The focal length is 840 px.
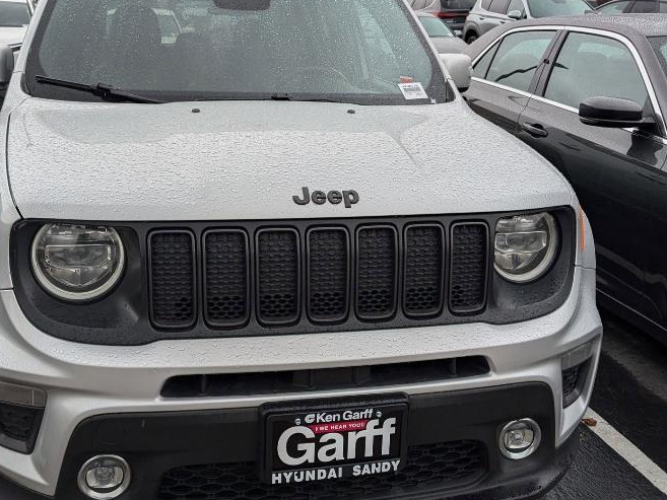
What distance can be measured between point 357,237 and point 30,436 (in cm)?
102

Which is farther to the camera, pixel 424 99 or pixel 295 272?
pixel 424 99

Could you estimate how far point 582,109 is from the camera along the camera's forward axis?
13.4ft

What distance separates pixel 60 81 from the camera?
10.3 feet

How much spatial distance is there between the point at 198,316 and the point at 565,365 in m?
1.09

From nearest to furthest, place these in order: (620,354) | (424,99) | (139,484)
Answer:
(139,484) < (424,99) < (620,354)

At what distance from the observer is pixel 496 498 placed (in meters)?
2.51

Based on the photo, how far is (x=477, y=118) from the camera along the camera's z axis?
332 centimetres

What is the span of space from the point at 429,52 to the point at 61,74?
63.1 inches

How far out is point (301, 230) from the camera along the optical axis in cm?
227

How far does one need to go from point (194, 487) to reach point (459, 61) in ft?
8.10

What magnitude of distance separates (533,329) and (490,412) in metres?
0.27

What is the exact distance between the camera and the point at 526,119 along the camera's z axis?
5.14 metres

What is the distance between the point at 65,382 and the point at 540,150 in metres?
3.51

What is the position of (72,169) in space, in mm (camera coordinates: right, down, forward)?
(-743, -228, 2346)

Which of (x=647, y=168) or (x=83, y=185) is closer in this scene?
(x=83, y=185)

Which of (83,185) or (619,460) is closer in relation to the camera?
(83,185)

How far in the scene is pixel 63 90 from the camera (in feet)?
10.2

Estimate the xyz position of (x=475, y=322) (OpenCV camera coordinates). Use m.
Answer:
(0.41, 0.21, 2.44)

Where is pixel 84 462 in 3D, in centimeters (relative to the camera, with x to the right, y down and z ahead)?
(-65, 55, 218)

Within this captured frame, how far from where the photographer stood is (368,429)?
7.52ft

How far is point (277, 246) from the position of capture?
2276 mm

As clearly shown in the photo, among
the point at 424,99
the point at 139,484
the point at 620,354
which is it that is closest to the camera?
the point at 139,484
